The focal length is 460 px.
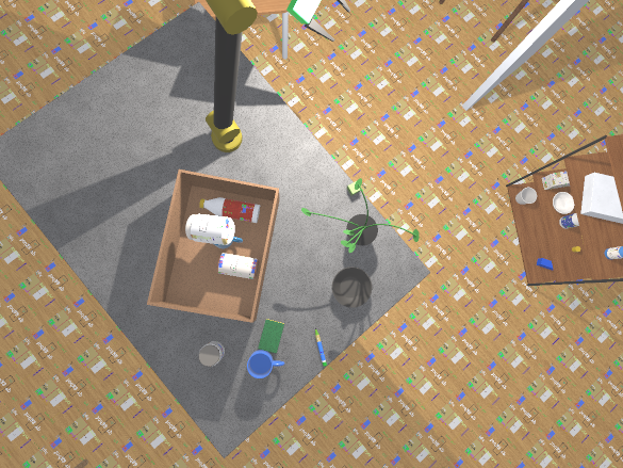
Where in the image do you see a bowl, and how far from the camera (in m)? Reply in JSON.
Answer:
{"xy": [351, 287], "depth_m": 1.526}

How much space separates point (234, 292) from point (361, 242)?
43.9 cm

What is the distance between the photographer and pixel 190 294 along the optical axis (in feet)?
4.895

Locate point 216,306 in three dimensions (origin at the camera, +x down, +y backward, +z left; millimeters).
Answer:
(232, -1492, 302)

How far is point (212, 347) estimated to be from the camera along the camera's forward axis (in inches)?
53.99

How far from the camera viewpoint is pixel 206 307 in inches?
58.65

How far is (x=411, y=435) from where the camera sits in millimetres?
2336

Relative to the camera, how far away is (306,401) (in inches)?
91.66

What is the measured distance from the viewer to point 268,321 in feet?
4.818

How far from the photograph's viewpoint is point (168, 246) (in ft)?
4.601

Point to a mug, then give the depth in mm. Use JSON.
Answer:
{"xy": [261, 364], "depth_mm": 1475}

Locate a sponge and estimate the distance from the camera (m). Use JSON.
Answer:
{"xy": [271, 336], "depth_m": 1.463}

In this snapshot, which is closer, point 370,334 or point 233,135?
point 233,135

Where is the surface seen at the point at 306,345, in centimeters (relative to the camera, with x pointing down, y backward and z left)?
(36.1, -149.5, 1.7)

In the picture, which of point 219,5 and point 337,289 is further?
point 337,289

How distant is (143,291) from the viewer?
4.881ft

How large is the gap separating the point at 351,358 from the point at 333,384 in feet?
0.510

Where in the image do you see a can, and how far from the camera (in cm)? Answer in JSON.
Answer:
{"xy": [238, 265], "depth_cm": 144.8}

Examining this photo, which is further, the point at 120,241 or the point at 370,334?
the point at 370,334

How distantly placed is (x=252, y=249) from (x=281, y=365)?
37.6 cm

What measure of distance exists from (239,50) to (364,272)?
779 millimetres
